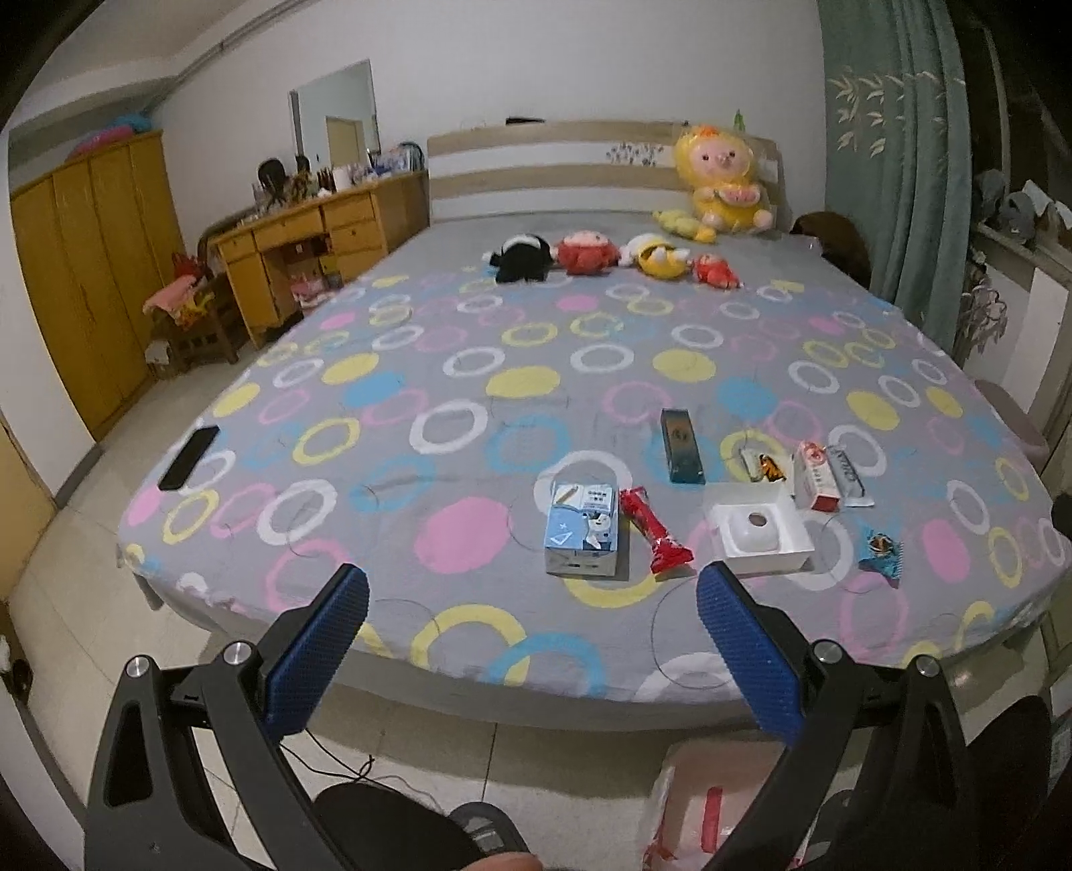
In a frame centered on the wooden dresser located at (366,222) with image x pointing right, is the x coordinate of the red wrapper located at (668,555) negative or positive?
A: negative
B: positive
B

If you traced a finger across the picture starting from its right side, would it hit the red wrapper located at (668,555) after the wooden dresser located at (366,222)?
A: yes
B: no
B

